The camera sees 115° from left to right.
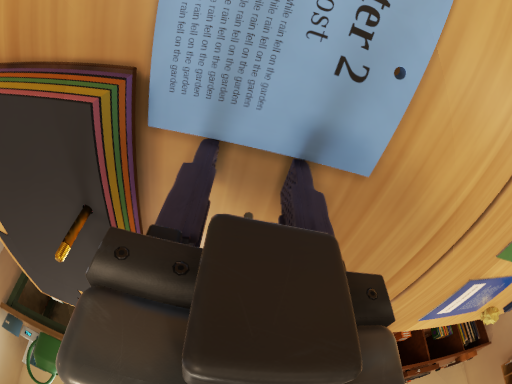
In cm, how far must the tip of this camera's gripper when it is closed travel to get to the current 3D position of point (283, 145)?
2.6

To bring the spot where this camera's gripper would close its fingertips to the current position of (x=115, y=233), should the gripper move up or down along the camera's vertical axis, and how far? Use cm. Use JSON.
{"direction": "down", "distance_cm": 2.7}

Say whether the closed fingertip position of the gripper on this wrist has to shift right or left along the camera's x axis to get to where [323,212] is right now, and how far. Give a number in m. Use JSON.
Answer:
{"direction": "right", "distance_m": 0.035}

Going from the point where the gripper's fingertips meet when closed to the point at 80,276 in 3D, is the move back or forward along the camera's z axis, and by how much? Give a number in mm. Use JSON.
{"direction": "forward", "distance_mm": 31}

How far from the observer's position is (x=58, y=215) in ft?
0.437

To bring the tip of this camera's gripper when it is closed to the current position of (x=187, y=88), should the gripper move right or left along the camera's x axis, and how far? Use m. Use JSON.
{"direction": "left", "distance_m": 0.033}

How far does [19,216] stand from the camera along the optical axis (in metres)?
0.139

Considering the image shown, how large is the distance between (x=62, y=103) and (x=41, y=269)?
0.723 feet

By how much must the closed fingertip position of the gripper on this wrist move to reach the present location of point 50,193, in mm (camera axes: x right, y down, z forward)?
(-123, 16, -37)

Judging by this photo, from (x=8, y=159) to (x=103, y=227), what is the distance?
8.0 cm

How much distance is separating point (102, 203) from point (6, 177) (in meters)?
0.087

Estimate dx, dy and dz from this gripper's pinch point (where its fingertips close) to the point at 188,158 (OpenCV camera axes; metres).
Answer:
(-0.041, -0.007, 0.002)

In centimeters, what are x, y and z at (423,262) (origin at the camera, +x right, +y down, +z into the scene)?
(18.5, 7.8, 23.2)

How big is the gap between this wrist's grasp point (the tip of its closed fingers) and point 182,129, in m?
0.048

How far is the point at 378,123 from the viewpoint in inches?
5.07

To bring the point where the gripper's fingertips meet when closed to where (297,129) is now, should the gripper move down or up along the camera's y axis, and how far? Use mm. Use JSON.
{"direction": "up", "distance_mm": 19}

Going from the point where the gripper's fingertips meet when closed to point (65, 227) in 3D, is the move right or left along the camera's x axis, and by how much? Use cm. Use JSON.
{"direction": "left", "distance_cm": 12.9}

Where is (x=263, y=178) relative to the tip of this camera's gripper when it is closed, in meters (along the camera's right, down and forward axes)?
(0.008, 0.006, 0.010)

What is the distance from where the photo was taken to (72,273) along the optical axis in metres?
0.188

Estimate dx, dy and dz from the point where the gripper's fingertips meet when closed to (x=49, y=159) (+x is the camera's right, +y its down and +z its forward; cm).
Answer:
(-10.8, -0.2, -5.4)
